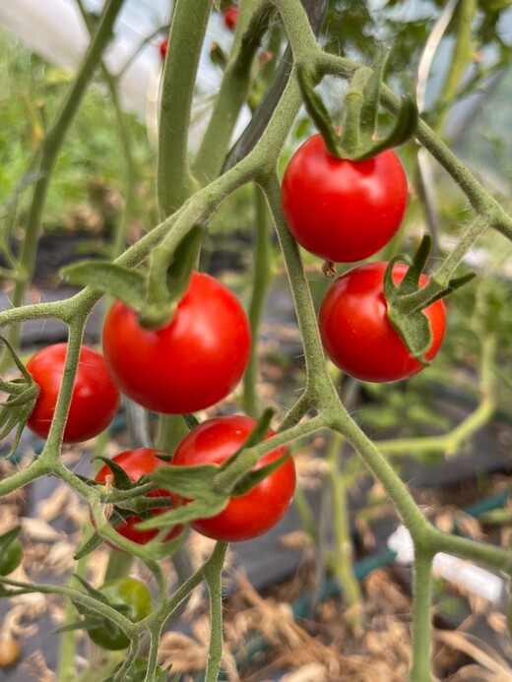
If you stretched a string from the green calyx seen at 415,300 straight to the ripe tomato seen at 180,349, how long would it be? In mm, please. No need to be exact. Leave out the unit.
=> 52
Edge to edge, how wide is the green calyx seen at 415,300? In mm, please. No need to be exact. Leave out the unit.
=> 19
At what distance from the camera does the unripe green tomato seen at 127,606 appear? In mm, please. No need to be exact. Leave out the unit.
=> 228
